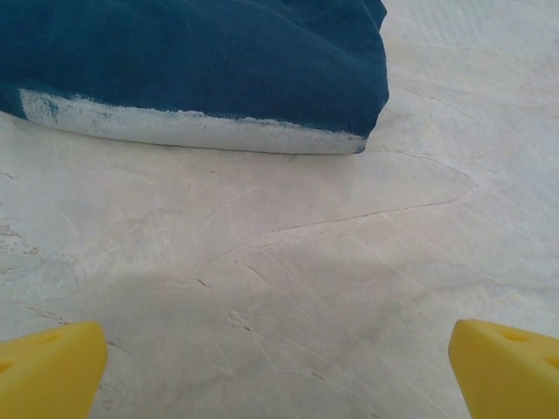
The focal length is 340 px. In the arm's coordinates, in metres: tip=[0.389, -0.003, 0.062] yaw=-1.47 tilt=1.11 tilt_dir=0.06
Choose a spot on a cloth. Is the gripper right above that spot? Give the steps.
Cloth: pixel (201, 61)
Where the gripper would land: (268, 376)
Offset right in the picture ≈ -0.036 m
Offset up in the picture ≈ 0.130 m
Picture right, in the arm's axes = (cos(yaw), sin(yaw)) = (cos(-1.47), sin(-1.47)) = (0.101, -0.995)
Picture up, in the arm's axes = (-sin(yaw), cos(yaw)) = (0.995, 0.101)
Move = offset right × picture right + offset up × picture up = -0.036 × (0.101, -0.995) + 0.130 × (0.995, 0.101) = (0.126, 0.049) m
Target = tip + move = (0.389, -0.003) + (0.126, 0.049) = (0.515, 0.046) m
Length of the move = √(0.126² + 0.049²) = 0.135 m
Lined up (within 0.02 m)? 0.135 ≥ 0.02, so no
